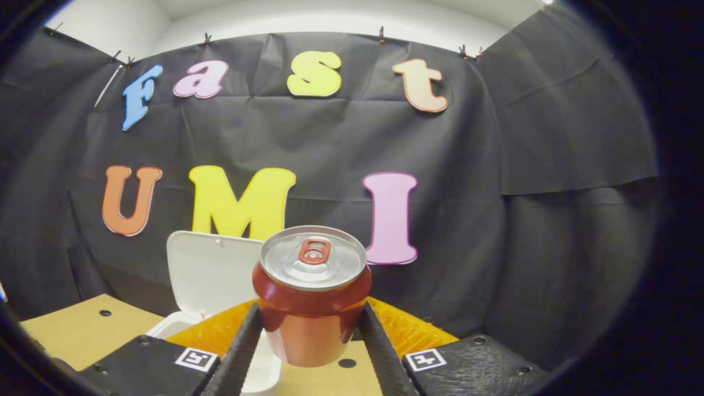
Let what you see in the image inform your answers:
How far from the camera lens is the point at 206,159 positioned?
2.071 ft

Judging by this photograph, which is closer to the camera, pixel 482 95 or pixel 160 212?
pixel 160 212

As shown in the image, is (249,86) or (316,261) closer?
(316,261)

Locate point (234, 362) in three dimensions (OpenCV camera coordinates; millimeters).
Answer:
(-43, 75, 59)

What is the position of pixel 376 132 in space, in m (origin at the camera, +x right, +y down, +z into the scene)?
(0.081, -0.233, 0.704)

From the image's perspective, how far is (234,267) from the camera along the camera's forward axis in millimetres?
295

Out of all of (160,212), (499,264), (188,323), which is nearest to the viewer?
(188,323)

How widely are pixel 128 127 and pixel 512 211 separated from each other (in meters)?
1.511

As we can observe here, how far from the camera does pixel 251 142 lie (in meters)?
0.663

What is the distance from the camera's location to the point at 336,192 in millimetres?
677

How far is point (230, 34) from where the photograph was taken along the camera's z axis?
71.5 centimetres

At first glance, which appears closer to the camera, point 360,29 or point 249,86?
point 249,86

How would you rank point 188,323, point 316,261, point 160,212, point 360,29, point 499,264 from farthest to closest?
point 360,29 → point 499,264 → point 160,212 → point 188,323 → point 316,261

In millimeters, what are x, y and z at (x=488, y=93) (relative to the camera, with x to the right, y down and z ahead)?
(571, -465, 716)

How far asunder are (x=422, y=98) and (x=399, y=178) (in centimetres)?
34.5

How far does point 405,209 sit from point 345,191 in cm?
18.8

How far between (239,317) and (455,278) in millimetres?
736

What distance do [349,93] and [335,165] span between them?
0.983ft

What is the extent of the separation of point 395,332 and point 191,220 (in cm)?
74.2

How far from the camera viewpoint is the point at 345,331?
11.1cm

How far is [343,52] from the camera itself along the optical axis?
74.0 cm

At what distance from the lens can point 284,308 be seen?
9.2 centimetres

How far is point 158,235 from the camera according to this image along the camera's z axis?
566mm
